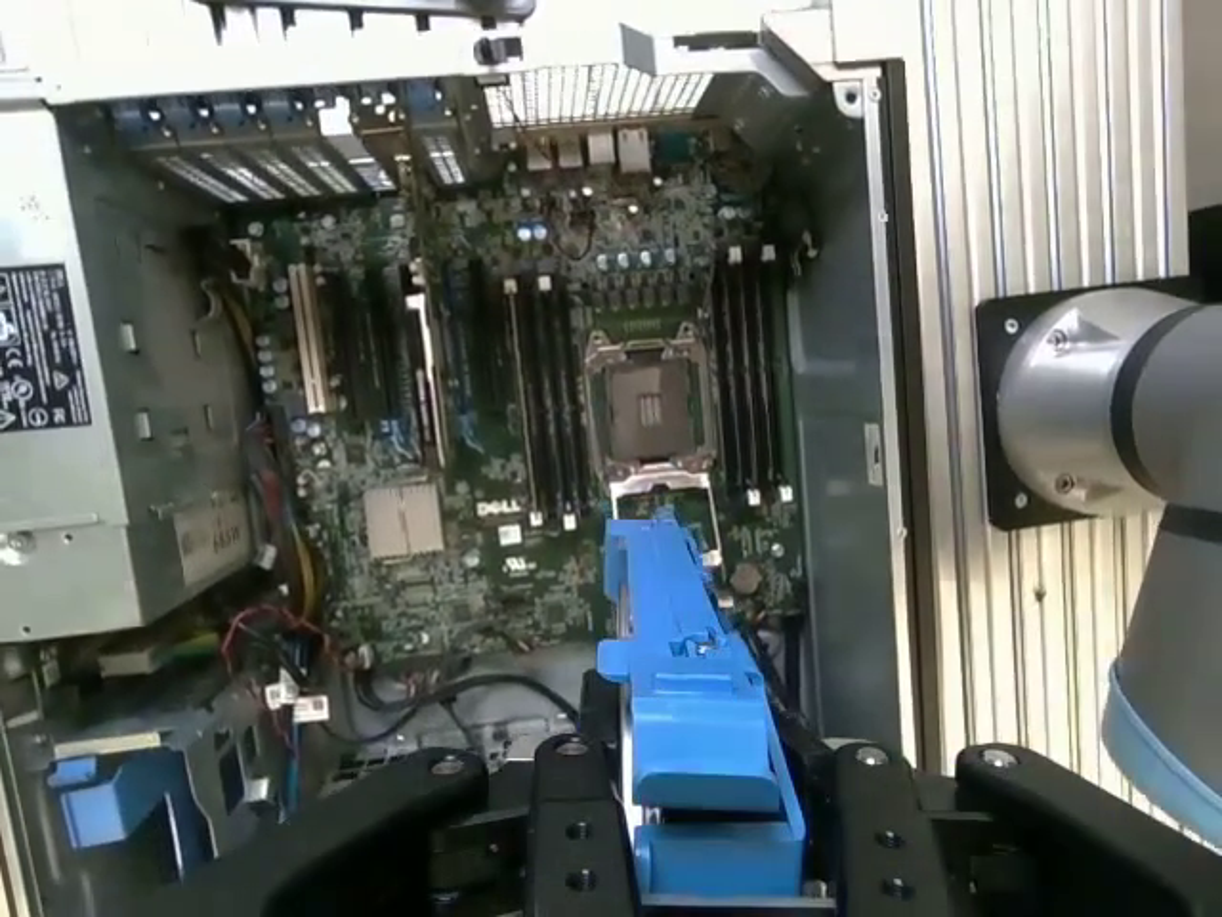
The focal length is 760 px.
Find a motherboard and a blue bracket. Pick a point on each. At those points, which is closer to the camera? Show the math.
Motherboard: pixel (527, 358), depth ≈ 46.5 cm
Blue bracket: pixel (707, 744), depth ≈ 11.3 cm
Compare the depths: 11.3 < 46.5
Closer to the camera: blue bracket
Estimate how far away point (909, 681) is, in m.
0.35
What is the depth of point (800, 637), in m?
0.51
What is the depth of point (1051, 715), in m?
0.56
